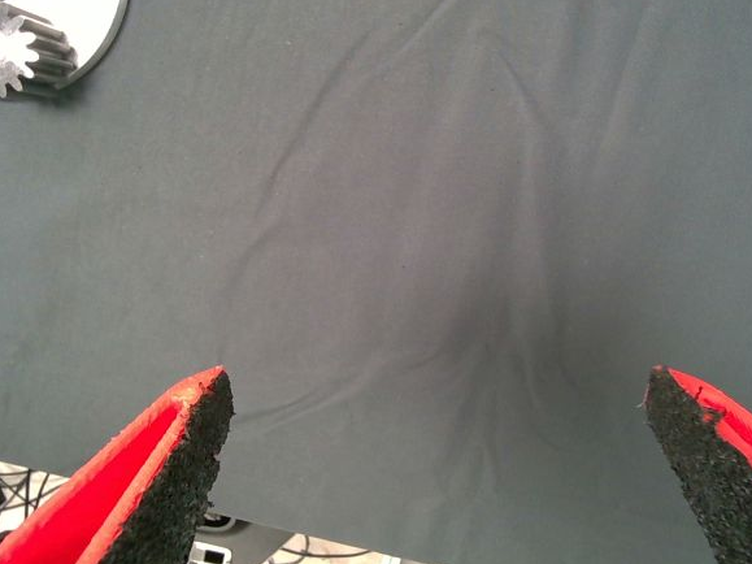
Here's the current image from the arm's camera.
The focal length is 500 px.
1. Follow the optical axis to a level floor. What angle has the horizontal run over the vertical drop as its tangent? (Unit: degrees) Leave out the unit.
13
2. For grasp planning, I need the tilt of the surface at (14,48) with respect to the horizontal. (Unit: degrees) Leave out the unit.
1
